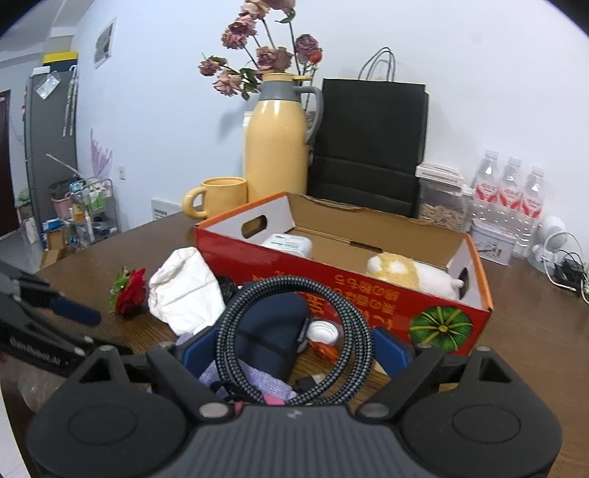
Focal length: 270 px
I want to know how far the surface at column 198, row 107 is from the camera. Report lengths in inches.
About 35.9 in.
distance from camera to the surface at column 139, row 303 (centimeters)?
The depth is 26.2 cm.
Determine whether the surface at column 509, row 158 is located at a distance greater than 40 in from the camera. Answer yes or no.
no
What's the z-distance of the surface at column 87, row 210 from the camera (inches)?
The surface at column 87, row 210 sits about 54.3 in away.
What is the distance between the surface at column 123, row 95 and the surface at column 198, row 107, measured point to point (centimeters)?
Looks like 79.6 cm.
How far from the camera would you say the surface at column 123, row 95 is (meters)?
It's 1.157 m away.
